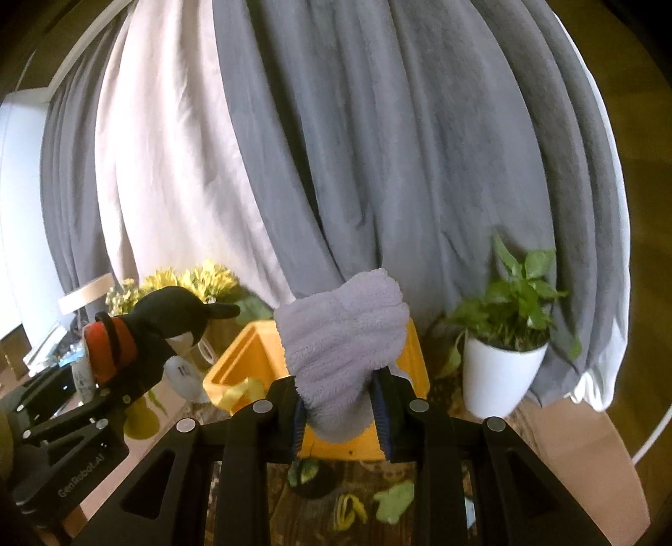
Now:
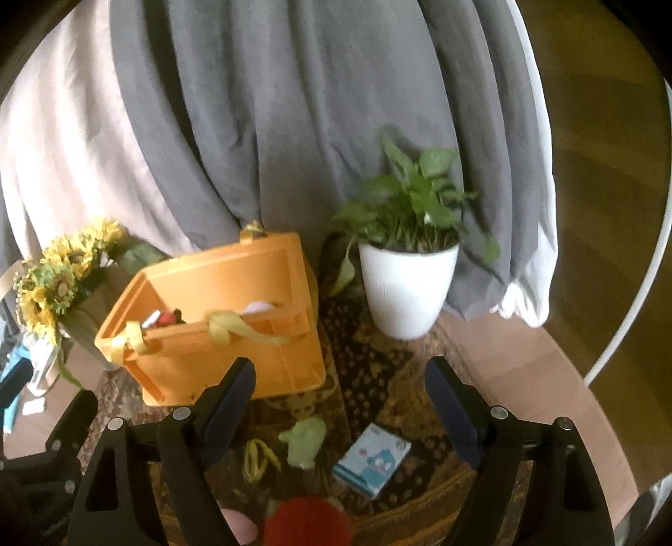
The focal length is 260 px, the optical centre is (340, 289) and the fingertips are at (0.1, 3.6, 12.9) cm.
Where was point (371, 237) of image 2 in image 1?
[480, 333]
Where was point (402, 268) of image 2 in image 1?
[500, 359]
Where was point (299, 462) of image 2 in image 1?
[388, 517]
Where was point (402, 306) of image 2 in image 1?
[492, 392]
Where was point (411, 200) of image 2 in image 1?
[519, 306]
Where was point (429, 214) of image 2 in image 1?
[531, 319]
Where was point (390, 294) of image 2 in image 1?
[484, 380]
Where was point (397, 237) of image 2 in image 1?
[498, 331]
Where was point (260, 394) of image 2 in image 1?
[357, 456]
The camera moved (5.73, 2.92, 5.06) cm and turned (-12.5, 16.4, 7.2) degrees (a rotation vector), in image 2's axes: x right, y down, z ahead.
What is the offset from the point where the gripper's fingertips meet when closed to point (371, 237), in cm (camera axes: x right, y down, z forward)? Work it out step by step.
Same point in image 1: (480, 333)
Lens distortion: too large to triangulate
Estimated depth ≈ 31.2 cm
Right of the camera = (x - centre x) * depth / focal length = (371 - 340) * 31.2 / 260 = 3.7 cm
Down from the camera = (y - centre y) * depth / focal length = (237 - 289) * 31.2 / 260 = -6.2 cm
Offset = (right, down, depth) - fingertips = (3.7, -6.2, 31.2) - (0.1, 3.6, 12.9) = (3.6, -9.8, 18.3) cm
Between the fingers? no
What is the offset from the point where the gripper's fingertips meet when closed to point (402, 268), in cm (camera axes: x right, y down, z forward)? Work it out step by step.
Same point in image 1: (500, 359)
Lens distortion: too large to triangulate
Estimated depth ≈ 30.0 cm
Right of the camera ≈ 7.4 cm
Down from the camera ≈ -2.5 cm
Offset = (right, down, depth) - fingertips = (7.4, -2.5, 30.0) - (0.1, 3.6, 12.9) = (7.3, -6.1, 17.1) cm
Between the fingers? no
